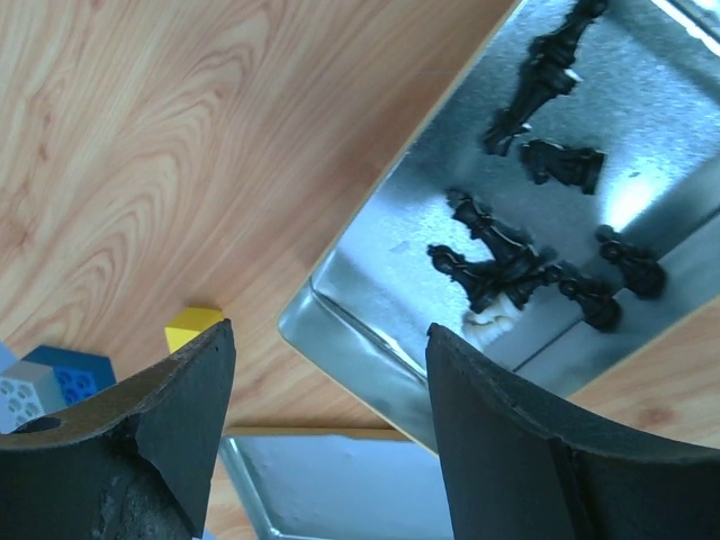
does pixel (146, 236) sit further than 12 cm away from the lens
yes
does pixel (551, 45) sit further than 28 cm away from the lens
no
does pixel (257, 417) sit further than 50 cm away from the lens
no
